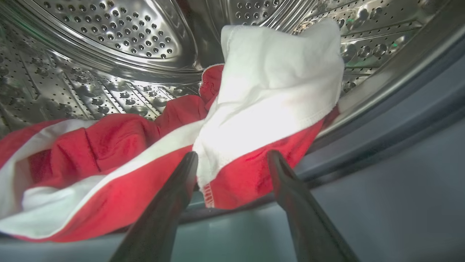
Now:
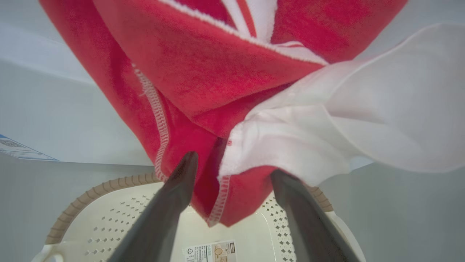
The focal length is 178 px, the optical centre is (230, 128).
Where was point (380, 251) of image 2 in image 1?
out of view
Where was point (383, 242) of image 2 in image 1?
out of view
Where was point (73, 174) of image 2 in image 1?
out of view
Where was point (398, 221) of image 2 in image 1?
out of view
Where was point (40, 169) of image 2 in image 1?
out of view
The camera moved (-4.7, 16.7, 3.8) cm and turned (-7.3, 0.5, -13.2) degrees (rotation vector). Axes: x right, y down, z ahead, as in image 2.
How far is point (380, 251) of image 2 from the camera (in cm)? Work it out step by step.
Same point in image 1: out of view, so can't triangulate
Depth by eye ~ 35.2 cm
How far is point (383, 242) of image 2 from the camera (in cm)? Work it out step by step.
Same point in image 1: out of view, so can't triangulate
Depth by eye ~ 36.1 cm
